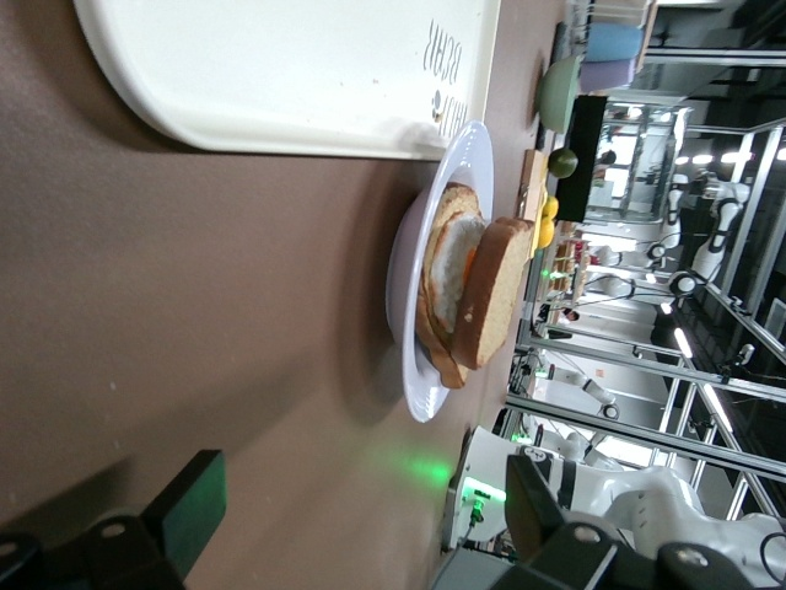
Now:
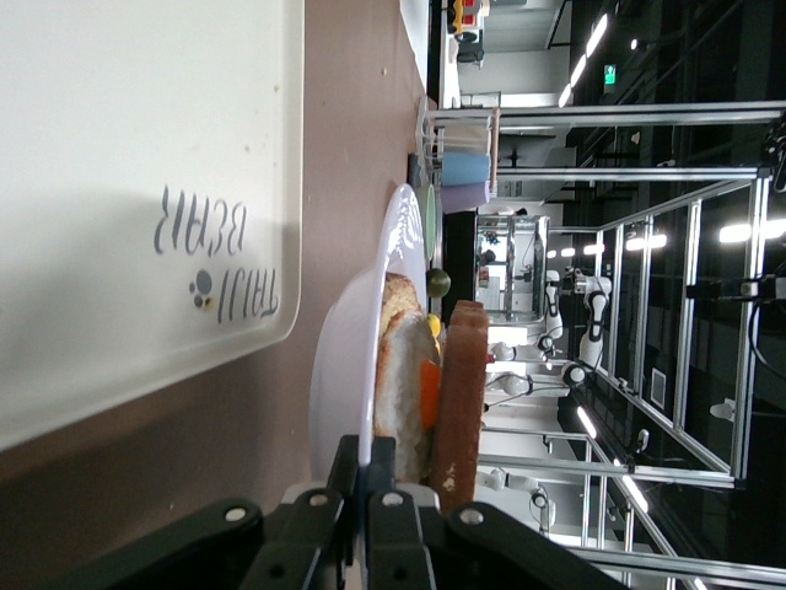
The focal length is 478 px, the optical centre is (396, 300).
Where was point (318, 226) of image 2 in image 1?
[492, 79]
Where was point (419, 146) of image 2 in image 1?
[568, 15]
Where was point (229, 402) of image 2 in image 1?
hidden
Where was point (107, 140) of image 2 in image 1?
out of view
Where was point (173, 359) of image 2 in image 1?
[422, 149]
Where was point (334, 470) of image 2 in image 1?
on the gripper
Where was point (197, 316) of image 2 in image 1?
[432, 124]
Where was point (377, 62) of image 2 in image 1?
out of view
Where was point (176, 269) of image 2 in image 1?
[428, 84]
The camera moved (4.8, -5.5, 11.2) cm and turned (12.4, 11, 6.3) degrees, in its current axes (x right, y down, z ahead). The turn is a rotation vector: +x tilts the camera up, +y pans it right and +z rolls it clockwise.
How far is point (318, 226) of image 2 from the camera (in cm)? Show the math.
In image 1: (492, 79)
Lens distortion: small
Corrected for the turn = (492, 79) rotated by (-12.4, -11, -6.3) degrees = (378, 194)
Disparity in x = 378 - 318 = 60 px
Pixels from centre = 378 - 396 = -18 px
Depth = (focal length × move right - pixels from centre × move ahead) / disparity = (478 × 4.8 - (-18) × 11.2) / 60 = (2294.4 - (-201.6)) / 60 = 2496 / 60 = 41.6 cm
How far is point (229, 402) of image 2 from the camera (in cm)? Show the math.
In image 1: hidden, so can't triangulate
Estimated depth ≈ 27.0 cm
